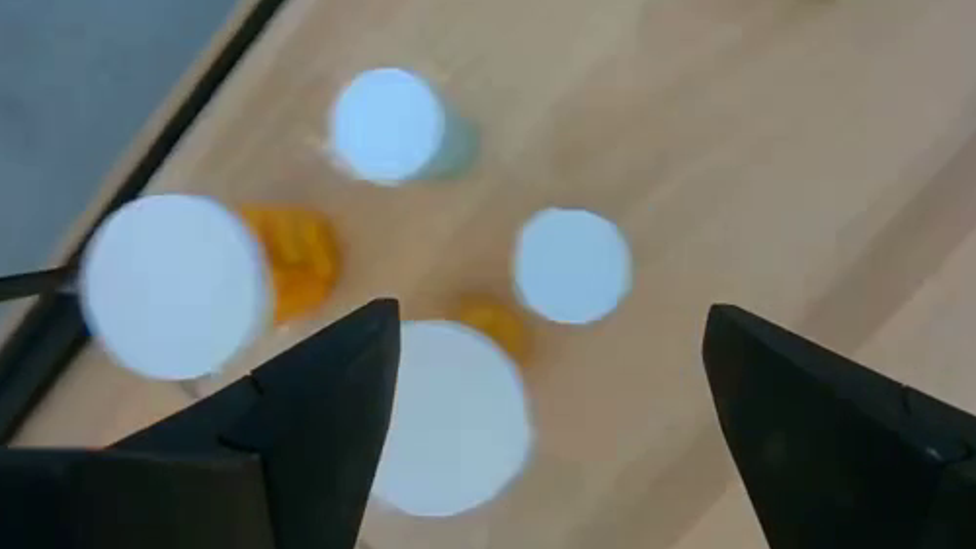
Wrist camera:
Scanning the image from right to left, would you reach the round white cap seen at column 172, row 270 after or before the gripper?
after

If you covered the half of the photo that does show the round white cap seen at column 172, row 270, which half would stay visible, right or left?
right

